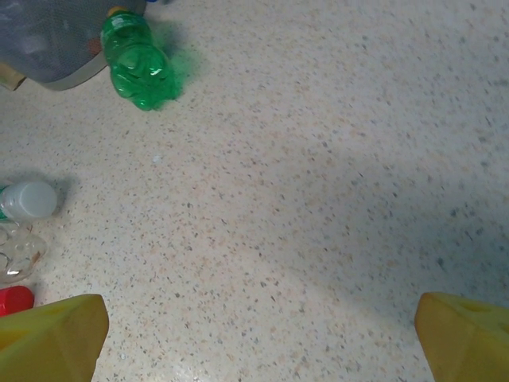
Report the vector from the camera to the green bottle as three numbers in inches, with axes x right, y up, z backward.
(-4.3, 4.4, -11.9)
